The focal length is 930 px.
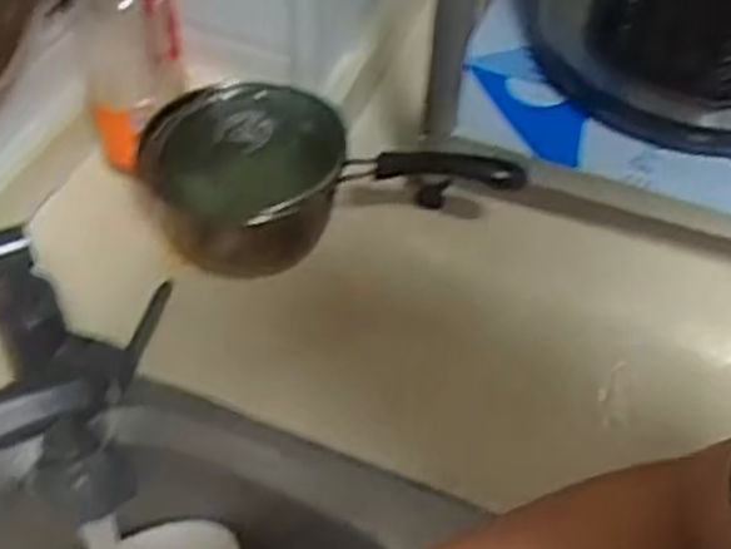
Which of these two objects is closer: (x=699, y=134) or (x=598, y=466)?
(x=598, y=466)

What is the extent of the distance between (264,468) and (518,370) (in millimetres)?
194

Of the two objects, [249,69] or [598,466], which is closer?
[598,466]

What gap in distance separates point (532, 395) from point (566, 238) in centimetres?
19.2

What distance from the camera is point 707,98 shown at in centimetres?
70.2

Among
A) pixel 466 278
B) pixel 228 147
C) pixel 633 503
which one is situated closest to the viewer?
pixel 633 503

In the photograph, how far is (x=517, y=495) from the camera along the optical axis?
0.648m

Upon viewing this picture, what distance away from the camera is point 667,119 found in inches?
28.44

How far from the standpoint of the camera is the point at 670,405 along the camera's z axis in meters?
0.742

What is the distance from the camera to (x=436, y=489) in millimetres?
650

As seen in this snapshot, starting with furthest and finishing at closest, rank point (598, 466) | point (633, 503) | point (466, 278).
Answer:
point (466, 278), point (598, 466), point (633, 503)

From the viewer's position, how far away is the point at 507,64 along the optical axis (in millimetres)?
841

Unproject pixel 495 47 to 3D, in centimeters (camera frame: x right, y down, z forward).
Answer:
(12.1, -21.2, 87.3)

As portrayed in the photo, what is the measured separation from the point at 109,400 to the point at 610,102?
440 millimetres

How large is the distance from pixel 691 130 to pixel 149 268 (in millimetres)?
492

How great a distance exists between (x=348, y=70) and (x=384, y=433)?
1.975 ft

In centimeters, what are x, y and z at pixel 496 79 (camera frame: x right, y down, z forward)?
(11.4, -17.1, 81.9)

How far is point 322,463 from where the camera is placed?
65.6 centimetres

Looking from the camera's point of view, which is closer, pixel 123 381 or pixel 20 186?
pixel 123 381

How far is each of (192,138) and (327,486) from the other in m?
0.292

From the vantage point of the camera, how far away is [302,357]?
2.549 ft

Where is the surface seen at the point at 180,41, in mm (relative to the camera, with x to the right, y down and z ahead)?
(-154, -194, 773)

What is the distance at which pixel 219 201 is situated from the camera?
0.780 metres
